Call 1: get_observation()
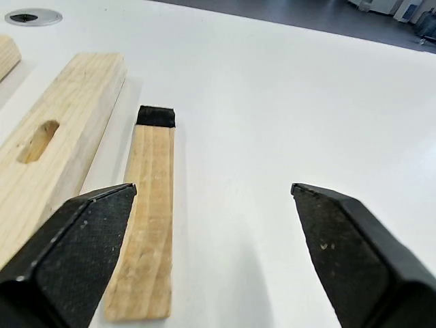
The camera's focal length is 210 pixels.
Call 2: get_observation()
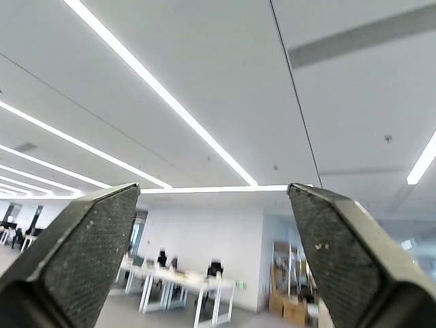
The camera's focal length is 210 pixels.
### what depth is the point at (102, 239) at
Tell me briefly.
Looks like 7.0 cm.

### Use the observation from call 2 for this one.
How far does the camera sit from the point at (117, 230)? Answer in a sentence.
That's 7.8 cm.

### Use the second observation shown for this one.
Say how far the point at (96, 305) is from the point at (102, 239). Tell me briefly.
Around 2.0 cm, point to point.

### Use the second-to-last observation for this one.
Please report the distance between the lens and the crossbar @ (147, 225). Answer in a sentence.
It's roughly 10.7 cm from the lens.

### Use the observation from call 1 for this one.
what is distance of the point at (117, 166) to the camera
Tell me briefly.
Around 13.6 cm.

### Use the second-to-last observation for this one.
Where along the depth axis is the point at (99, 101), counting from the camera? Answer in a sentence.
It's 14.0 cm away.

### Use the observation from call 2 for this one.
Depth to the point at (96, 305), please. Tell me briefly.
Depth: 6.5 cm.

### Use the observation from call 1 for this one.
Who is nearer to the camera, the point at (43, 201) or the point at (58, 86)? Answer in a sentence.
The point at (43, 201) sits closer.

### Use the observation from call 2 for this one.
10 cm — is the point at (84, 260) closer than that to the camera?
Yep.

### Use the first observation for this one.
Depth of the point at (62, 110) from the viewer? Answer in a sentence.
The point at (62, 110) sits about 12.6 cm away.

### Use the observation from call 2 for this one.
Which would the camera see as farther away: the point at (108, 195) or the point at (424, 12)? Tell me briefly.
The point at (424, 12), I'd say.

